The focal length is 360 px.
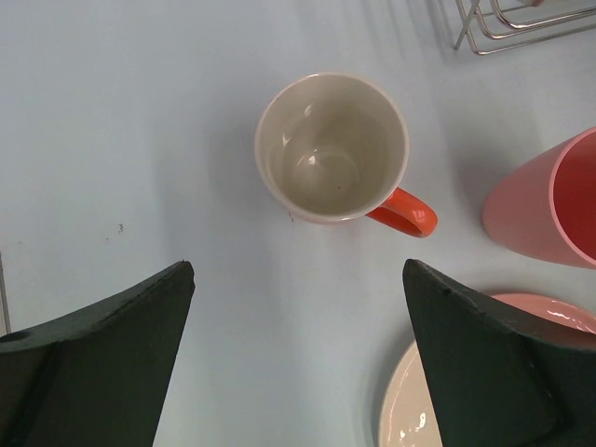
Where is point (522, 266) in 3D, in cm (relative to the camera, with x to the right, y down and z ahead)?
(17.3, 3.1, 28.2)

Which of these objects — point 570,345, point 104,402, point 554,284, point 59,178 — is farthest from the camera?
point 59,178

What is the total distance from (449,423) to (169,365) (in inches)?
3.58

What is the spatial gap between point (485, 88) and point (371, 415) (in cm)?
27.5

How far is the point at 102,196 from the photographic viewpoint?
0.298 m

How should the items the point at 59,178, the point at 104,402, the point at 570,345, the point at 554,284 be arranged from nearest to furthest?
1. the point at 570,345
2. the point at 104,402
3. the point at 554,284
4. the point at 59,178

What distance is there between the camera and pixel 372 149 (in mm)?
240

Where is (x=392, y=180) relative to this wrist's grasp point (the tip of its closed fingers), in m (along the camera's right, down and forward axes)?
(0.050, -0.042, 0.044)

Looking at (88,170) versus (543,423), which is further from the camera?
(88,170)

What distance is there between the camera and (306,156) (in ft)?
0.944

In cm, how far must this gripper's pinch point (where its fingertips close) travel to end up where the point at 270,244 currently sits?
14.3

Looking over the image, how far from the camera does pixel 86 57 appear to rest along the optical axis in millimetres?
306

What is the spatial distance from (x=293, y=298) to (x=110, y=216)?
0.164 meters

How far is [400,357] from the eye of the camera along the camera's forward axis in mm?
279

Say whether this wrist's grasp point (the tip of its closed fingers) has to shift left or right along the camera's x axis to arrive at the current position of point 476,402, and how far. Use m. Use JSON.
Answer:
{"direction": "right", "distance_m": 0.045}

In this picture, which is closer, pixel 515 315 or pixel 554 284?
pixel 515 315

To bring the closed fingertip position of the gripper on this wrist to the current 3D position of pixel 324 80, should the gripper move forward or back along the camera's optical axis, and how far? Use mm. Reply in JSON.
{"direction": "forward", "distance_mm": 50}

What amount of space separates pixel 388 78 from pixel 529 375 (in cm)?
27.4

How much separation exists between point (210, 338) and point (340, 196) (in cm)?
15.2

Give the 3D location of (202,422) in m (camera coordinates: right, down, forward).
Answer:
(-0.077, 0.153, 0.283)

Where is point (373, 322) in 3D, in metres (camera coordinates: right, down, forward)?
(0.057, 0.075, 0.283)

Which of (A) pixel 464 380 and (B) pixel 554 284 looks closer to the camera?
(A) pixel 464 380

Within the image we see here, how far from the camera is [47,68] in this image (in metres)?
0.306

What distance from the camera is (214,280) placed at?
0.951 ft

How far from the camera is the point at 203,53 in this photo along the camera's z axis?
30.3 centimetres

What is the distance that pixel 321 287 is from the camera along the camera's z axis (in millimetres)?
287

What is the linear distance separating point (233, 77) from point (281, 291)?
0.589 feet
